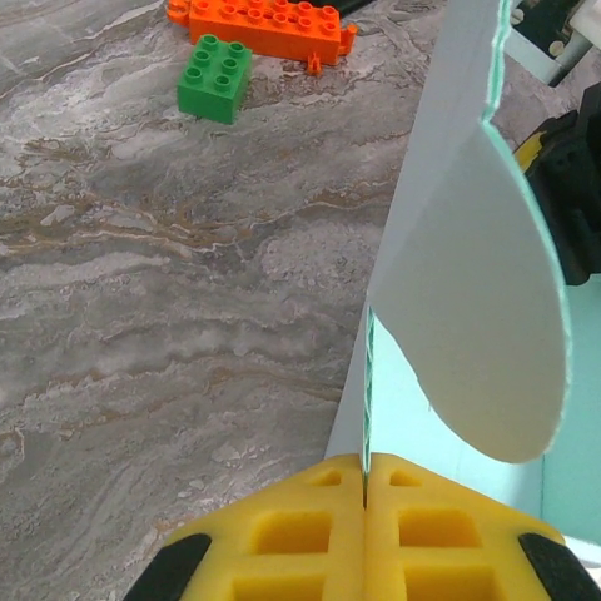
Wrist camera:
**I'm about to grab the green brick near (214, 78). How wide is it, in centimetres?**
About 3.5 centimetres, judging by the image.

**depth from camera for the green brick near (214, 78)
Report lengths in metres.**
The green brick near (214, 78) sits about 0.273 metres away.

